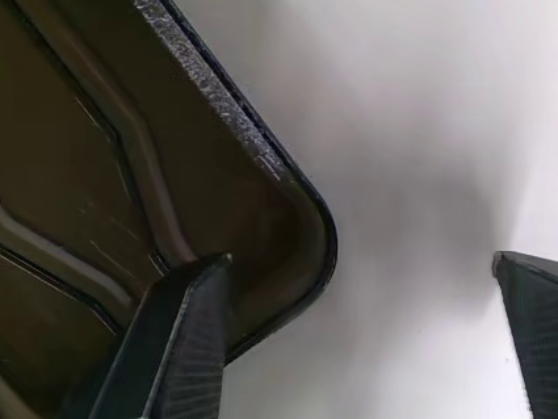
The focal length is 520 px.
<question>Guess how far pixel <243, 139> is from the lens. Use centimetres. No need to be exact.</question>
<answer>About 10 cm.</answer>
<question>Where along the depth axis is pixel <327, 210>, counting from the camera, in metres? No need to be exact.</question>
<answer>About 0.10 m.</answer>
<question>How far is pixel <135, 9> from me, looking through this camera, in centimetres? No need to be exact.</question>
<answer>About 10 cm.</answer>
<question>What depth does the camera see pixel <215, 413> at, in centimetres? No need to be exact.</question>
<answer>About 8 cm.</answer>
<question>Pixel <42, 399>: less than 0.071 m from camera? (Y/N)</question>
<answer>N.</answer>
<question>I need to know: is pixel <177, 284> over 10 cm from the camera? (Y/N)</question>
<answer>N.</answer>
